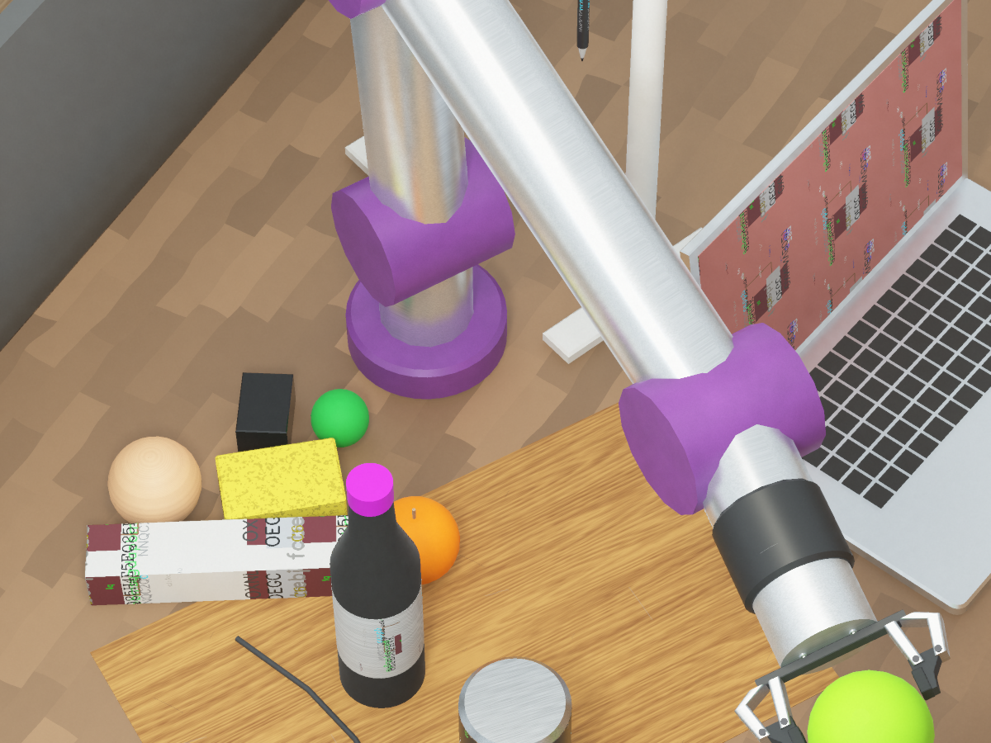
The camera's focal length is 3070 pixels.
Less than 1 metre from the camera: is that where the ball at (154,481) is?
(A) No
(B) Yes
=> A
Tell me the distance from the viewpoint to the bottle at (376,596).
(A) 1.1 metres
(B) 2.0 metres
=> B
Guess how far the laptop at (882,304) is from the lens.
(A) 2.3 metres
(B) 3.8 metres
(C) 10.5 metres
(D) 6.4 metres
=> A
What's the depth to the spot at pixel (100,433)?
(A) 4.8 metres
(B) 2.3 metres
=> B
